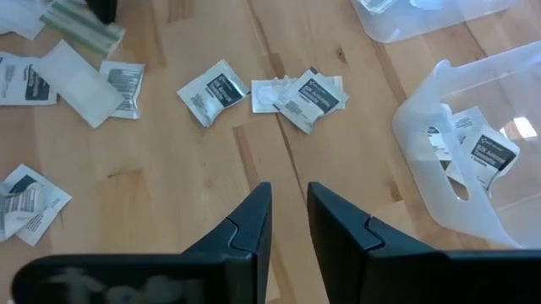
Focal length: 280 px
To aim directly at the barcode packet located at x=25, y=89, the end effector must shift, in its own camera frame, up.
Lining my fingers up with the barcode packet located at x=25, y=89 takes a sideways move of 24.4 centimeters to the left.
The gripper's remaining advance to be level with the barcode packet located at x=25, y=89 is 16.8 centimeters.
